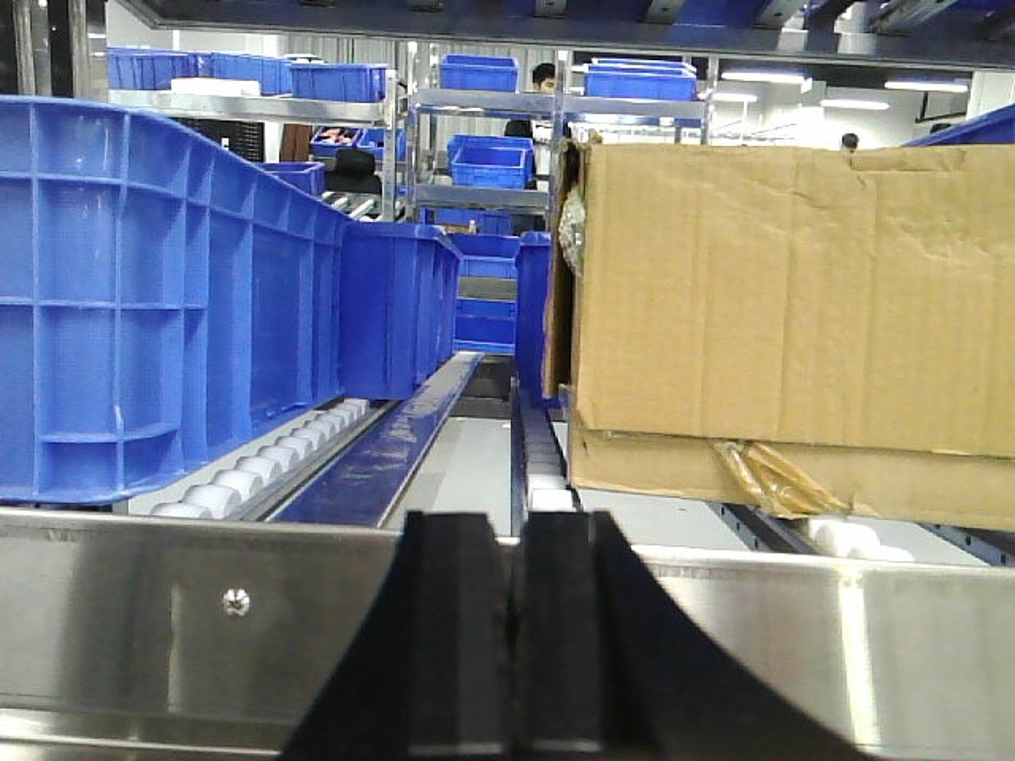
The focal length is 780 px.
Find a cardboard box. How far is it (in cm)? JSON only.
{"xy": [777, 317], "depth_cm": 41.1}
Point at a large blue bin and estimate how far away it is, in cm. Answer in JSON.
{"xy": [143, 302], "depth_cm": 33.3}
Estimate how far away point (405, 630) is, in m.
0.088
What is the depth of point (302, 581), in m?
0.256
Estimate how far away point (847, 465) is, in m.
0.412
